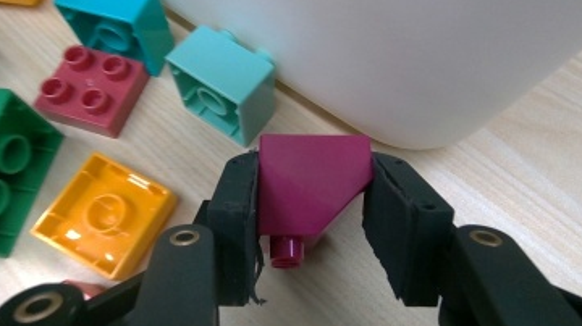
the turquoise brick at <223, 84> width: 4 cm.
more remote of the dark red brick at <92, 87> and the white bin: The dark red brick.
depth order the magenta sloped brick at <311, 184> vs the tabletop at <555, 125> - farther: The tabletop.
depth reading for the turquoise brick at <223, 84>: 11 cm.
